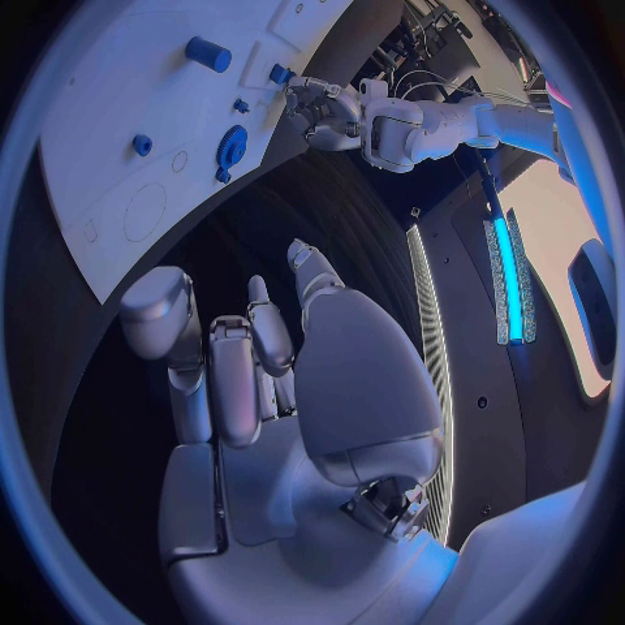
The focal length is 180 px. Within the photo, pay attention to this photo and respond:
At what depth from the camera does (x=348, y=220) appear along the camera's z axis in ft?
4.10

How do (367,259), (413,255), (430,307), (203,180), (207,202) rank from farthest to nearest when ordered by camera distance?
(413,255) > (430,307) > (367,259) > (207,202) > (203,180)

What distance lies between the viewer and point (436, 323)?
1.38 metres

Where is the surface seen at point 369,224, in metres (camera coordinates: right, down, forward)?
(0.580, -0.671, 1.520)

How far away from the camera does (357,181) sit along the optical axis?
1.97m

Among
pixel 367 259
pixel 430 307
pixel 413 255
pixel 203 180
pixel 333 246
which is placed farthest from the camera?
pixel 413 255

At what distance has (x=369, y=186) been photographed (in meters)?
2.26

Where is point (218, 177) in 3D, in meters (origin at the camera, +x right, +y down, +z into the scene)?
(-0.148, -0.179, 0.234)

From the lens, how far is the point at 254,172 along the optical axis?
0.38 meters

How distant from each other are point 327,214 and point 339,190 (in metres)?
0.50

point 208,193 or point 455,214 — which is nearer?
point 208,193

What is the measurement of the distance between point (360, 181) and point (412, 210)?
3.440 feet

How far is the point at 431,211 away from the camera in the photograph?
2.19m

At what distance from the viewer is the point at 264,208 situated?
0.71 m

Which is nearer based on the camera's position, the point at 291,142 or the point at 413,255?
the point at 291,142

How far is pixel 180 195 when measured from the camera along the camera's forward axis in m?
0.18

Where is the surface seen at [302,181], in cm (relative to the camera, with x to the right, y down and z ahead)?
(-3.4, -70.9, 105.4)

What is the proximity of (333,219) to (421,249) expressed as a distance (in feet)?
5.45

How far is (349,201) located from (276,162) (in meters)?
1.18

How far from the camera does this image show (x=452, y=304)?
1.32 metres

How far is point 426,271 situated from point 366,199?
0.99 meters

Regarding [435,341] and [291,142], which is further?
[435,341]

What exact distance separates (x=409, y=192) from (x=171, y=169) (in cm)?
308.5
